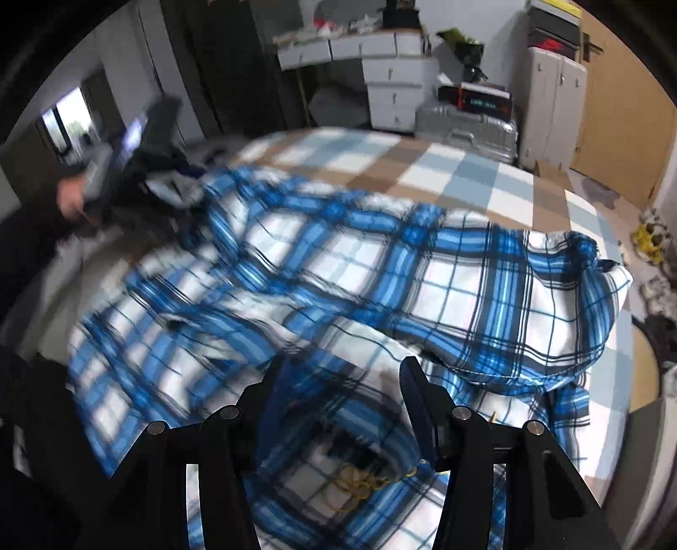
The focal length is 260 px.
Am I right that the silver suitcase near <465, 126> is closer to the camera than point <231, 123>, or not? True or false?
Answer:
True
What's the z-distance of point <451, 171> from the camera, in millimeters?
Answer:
About 329 mm
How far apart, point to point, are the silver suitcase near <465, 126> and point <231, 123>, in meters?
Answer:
About 1.82 m
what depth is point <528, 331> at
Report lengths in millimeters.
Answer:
About 133 mm
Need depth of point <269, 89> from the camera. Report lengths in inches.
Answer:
About 54 in
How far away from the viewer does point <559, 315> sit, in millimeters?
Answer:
About 129 mm
